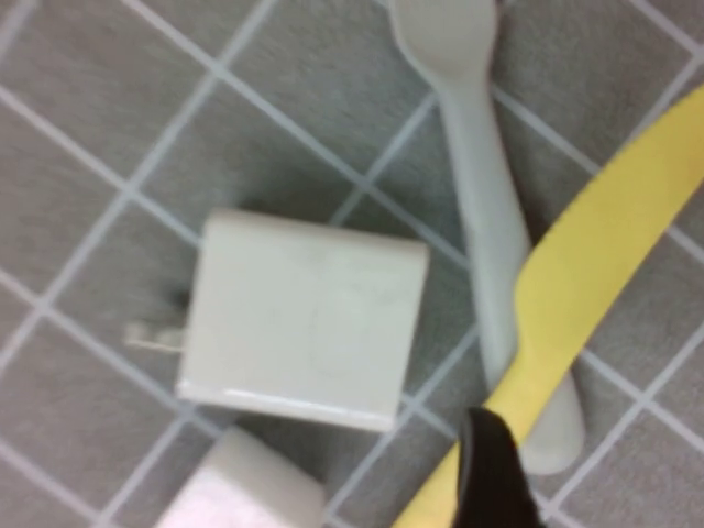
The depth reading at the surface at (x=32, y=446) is 19 centimeters.
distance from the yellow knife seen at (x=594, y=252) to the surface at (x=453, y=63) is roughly 6 centimeters
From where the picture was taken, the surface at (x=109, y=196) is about 19 centimeters away.
